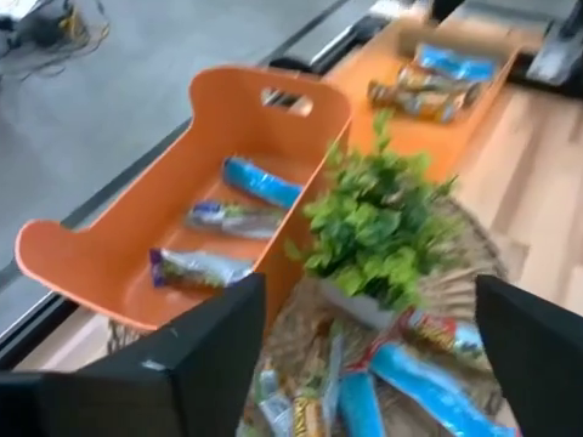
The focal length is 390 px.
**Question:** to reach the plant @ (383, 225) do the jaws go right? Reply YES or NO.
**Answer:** YES

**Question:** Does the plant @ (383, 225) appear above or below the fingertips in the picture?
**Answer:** above

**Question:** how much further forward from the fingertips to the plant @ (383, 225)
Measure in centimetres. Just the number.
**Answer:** 13.6

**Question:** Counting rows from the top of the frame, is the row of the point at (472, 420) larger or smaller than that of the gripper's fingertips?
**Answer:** larger

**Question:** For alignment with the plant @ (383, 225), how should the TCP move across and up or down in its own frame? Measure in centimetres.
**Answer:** 2.0 to the right; 3.1 down

